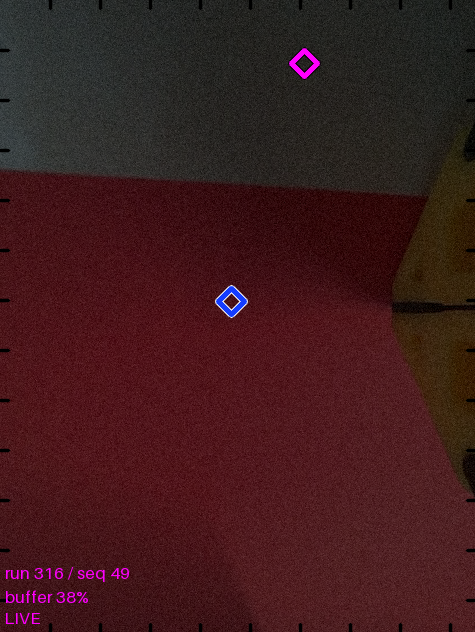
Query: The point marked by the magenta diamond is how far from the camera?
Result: 2.4 inches.
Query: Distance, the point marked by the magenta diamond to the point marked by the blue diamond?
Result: 1.6 inches.
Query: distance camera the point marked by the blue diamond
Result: 3.3 inches.
